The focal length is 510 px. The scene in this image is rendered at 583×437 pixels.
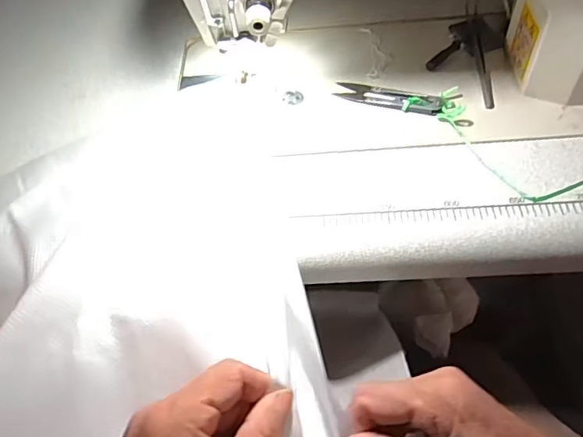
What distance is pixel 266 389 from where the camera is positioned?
254 mm

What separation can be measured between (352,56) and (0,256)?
357mm

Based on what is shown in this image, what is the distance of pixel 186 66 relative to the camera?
51.8cm

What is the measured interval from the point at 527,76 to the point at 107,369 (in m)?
0.41

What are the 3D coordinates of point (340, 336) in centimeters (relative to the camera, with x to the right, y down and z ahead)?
(6.3, 15.2, 65.9)

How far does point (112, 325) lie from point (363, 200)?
20.6cm

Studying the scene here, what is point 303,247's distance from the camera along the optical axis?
0.39 meters

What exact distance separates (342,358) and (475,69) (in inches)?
15.02

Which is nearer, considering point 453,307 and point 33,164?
point 33,164

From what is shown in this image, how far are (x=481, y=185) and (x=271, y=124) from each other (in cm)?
19.1

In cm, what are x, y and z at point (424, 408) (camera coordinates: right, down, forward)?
(6.2, 8.8, 23.6)

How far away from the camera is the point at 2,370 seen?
331mm

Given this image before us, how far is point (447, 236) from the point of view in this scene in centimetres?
38.3

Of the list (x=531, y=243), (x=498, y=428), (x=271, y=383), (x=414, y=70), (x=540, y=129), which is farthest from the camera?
(x=414, y=70)

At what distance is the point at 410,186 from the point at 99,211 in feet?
0.80

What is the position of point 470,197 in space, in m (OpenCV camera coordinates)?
(0.139, -0.017, 0.397)

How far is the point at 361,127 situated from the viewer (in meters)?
0.46

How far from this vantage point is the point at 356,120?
459 mm

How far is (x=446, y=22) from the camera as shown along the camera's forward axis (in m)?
0.52

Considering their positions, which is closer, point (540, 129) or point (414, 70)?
point (540, 129)

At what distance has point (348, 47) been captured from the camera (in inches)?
20.06

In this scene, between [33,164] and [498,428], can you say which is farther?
[33,164]

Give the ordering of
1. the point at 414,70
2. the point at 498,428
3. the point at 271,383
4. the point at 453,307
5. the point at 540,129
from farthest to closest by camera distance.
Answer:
the point at 453,307 → the point at 414,70 → the point at 540,129 → the point at 271,383 → the point at 498,428
